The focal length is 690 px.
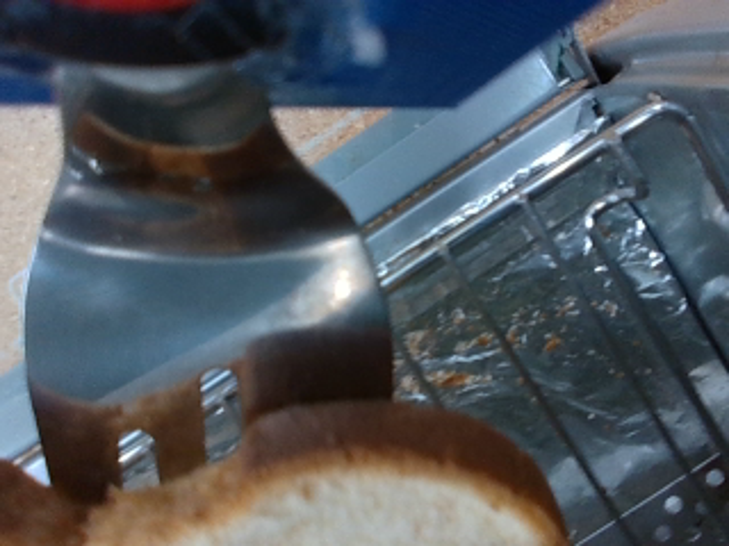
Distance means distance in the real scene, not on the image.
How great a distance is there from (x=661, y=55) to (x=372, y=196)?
81 millimetres

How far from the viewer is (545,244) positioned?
20.0 centimetres

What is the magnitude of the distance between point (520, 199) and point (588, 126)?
5.7 centimetres

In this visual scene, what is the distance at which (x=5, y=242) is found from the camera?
0.871ft

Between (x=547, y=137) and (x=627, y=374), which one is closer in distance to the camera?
(x=547, y=137)

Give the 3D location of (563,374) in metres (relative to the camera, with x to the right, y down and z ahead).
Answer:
(0.056, 0.031, 0.209)

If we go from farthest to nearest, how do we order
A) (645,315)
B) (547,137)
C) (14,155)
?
(14,155) → (645,315) → (547,137)

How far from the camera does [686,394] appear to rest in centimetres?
21.1

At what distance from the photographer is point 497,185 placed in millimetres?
181

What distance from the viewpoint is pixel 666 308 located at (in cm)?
20.5

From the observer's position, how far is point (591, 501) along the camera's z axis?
0.217 metres

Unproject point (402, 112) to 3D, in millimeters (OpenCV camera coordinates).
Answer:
(8, -44, 196)

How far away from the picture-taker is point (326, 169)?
197mm

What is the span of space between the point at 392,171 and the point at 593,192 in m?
0.056

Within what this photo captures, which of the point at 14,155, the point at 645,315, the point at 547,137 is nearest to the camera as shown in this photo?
the point at 547,137

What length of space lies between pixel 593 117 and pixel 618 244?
0.134 ft

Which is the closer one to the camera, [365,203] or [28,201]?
[365,203]

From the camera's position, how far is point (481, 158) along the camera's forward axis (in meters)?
0.187

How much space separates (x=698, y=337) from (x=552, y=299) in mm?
45

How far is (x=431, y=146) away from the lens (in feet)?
0.639

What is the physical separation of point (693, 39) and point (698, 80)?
0.038 ft

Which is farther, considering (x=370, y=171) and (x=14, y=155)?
(x=14, y=155)

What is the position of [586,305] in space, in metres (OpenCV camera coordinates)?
(0.062, 0.011, 0.206)
